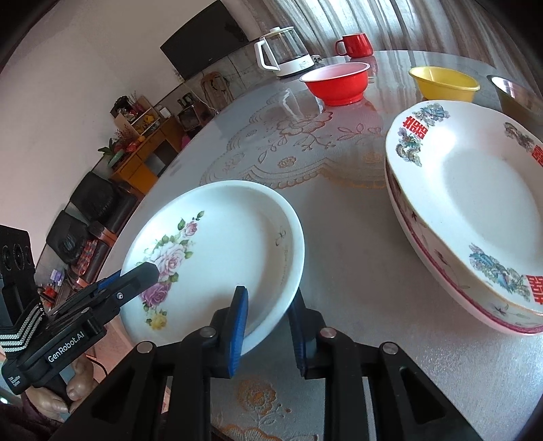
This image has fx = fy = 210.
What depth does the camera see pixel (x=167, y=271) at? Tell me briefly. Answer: Along the camera's viewing axis, pixel (x=167, y=271) is 16.7cm out.
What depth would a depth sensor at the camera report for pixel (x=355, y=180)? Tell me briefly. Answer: The estimated depth of pixel (x=355, y=180) from the camera is 16.5cm.
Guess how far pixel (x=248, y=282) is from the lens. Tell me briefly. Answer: Pixel (x=248, y=282) sits 14.0cm from the camera.
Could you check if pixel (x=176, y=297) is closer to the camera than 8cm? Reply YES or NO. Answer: NO
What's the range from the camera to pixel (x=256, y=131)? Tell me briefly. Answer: The range from the camera to pixel (x=256, y=131) is 32.0cm.
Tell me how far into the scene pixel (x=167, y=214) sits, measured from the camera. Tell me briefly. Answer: Relative to the camera, pixel (x=167, y=214) sits at a depth of 17.8cm.
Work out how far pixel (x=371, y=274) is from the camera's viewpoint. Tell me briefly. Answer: The estimated depth of pixel (x=371, y=274) from the camera is 11.6cm.
